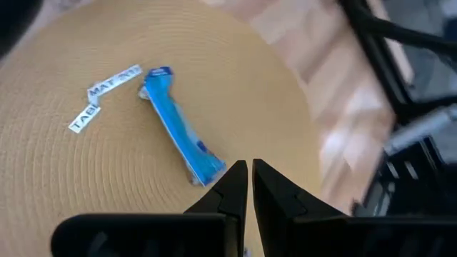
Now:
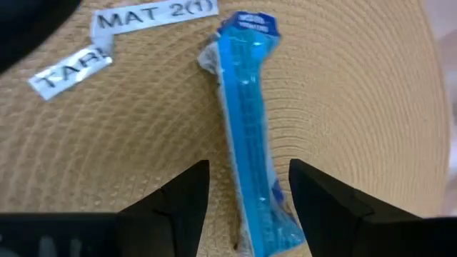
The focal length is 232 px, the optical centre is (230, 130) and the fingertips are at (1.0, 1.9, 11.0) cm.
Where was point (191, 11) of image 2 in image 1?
[129, 75]
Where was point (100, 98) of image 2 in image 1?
[101, 127]
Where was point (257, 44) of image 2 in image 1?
[163, 81]
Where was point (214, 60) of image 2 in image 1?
[146, 93]
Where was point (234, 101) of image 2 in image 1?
[161, 108]
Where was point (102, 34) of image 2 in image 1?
[93, 98]
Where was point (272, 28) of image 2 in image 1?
[168, 72]
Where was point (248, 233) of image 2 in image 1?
[190, 166]
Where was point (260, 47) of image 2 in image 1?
[165, 82]
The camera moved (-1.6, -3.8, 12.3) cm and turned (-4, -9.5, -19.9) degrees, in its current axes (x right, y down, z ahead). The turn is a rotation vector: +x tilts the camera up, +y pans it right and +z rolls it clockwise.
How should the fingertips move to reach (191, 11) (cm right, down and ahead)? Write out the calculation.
Match in image 1: (129, 75)
Lens distortion: small
Corrected for the turn = (129, 75) rotated by (4, 9.5, 19.9) degrees = (196, 37)
Parallax in y = 37 - 11 = 26 px
Pixels from centre = 37 - 130 = -93 px
Depth = (focal length · move down - pixels from centre · move ahead) / parallax = (232 · (-3.8) - (-93) · 12.3) / 26 = (-881.6 - (-1143.9)) / 26 = 262.3 / 26 = 10.1 cm
Right of the camera = (x - centre x) · depth / focal length = (191 - 230) · 10.1 / 232 = -1.7 cm
Down from the camera = (y - centre y) · depth / focal length = (11 - 130) · 10.1 / 232 = -5.2 cm
From the fingertips = (right, down, depth) - fingertips = (-1.7, -5.2, 10.1) - (1.0, 1.9, 11.0) = (-2.7, -7.1, -0.9) cm
Is that point where the fingertips would close? no
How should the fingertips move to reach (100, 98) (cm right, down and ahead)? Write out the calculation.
Match in image 1: (101, 127)
Lens distortion: small
Corrected for the turn = (101, 127) rotated by (4, 9.5, 19.9) degrees = (157, 77)
Parallax in x = 157 - 100 = 57 px
Pixels from centre = 157 - 230 = -73 px
Depth = (focal length · move right - pixels from centre · move ahead) / parallax = (232 · (-1.6) - (-73) · 12.3) / 57 = (-371.2 - (-897.9)) / 57 = 526.7 / 57 = 9.2 cm
Right of the camera = (x - centre x) · depth / focal length = (100 - 230) · 9.2 / 232 = -5.2 cm
Down from the camera = (y - centre y) · depth / focal length = (98 - 130) · 9.2 / 232 = -1.3 cm
From the fingertips = (right, down, depth) - fingertips = (-5.2, -1.3, 9.2) - (1.0, 1.9, 11.0) = (-6.2, -3.2, -1.8) cm
Is that point where the fingertips would close? no
